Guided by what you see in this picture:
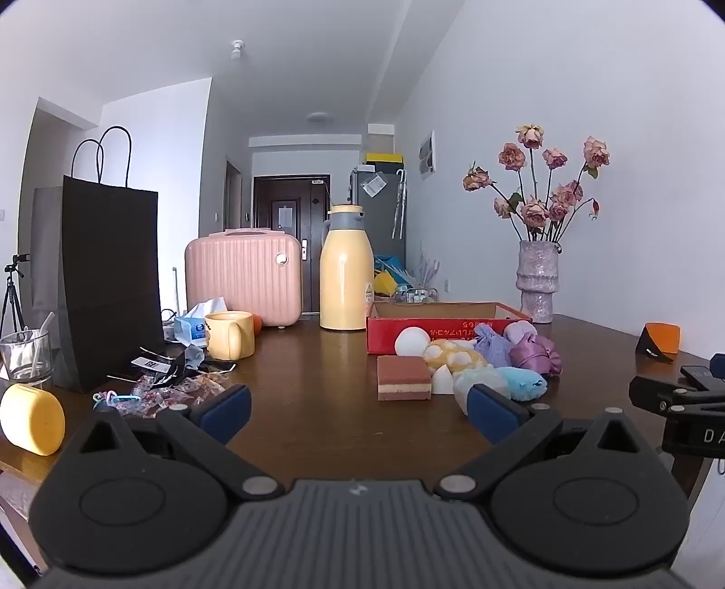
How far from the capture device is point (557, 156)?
2.252 feet

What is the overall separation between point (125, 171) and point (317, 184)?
2925 mm

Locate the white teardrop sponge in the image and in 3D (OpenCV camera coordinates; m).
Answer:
(442, 378), at (0.111, 0.104, 0.448)

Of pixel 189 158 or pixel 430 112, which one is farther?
pixel 189 158

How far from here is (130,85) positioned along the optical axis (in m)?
2.237

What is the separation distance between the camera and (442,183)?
7.583 feet

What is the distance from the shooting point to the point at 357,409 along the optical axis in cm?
40.5

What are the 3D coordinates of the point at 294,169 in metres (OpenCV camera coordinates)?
(-1.017, -2.021, 4.827)

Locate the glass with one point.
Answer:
(27, 359)

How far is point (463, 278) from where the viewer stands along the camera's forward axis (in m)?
2.024

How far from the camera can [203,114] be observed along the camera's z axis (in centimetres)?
257.5

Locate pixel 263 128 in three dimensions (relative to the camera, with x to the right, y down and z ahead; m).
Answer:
(-1.362, -2.411, 4.136)

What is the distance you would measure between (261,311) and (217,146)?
306.9cm

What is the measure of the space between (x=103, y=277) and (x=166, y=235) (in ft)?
8.932

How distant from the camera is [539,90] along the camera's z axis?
3.376 ft

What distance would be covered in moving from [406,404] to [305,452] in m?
0.159

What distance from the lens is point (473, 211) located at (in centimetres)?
183.0

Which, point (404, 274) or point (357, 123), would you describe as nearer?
point (404, 274)
